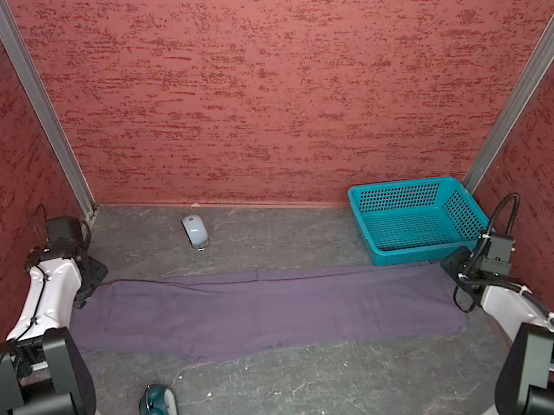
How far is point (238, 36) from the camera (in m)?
0.854
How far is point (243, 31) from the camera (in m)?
0.845
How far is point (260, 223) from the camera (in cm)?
120.6
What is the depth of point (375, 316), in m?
0.990
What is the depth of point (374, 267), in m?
1.085
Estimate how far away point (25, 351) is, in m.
0.473
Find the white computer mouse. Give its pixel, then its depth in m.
(193, 224), 1.080 m
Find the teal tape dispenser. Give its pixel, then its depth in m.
(159, 413), 0.764 m
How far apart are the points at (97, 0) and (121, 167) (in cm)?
45.3
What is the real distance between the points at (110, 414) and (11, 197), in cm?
53.9
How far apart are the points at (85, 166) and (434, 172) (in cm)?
106.3
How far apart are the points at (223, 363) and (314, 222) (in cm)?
52.9
